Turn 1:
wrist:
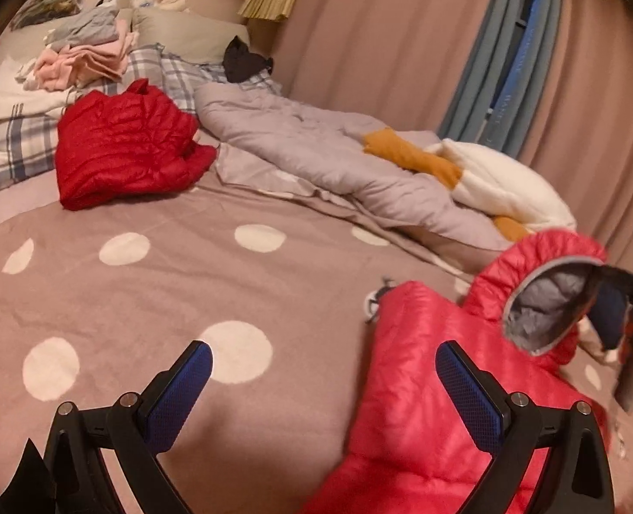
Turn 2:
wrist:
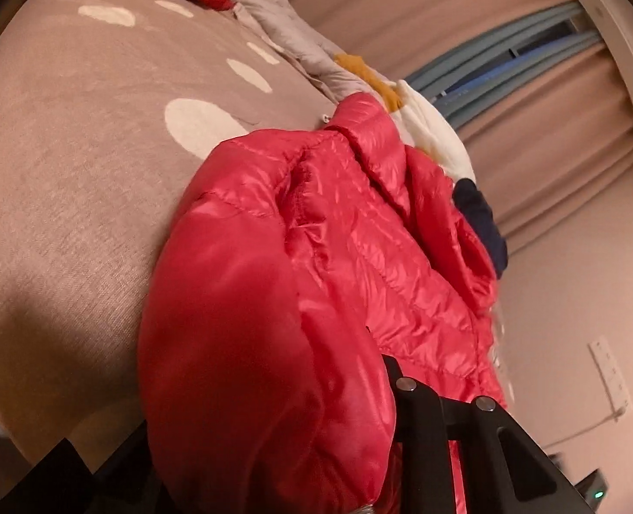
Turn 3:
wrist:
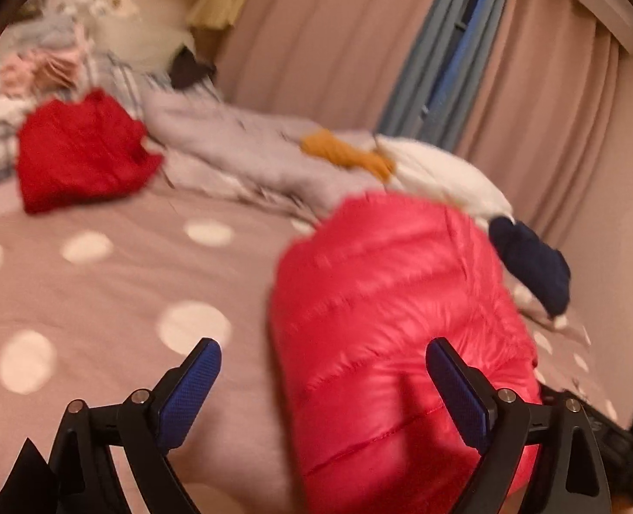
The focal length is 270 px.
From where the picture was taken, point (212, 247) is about 35.9 centimetres away.
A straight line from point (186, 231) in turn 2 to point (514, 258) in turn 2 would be 181.7 centimetres long.
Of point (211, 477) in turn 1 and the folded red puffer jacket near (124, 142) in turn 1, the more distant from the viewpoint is the folded red puffer jacket near (124, 142) in turn 1.
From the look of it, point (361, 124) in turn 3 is 117.4 centimetres from the camera.
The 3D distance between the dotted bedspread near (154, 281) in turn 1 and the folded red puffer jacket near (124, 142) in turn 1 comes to 27.3 centimetres.
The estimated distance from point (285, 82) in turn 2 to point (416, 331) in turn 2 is 37.0 centimetres.
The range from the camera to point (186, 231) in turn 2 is 6.9 centimetres.
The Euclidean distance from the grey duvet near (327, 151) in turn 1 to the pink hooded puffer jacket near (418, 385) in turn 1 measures 54.9 centimetres.
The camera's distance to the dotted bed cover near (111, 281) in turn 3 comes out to 23.9 centimetres.
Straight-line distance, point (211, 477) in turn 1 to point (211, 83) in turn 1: 89.2 centimetres.
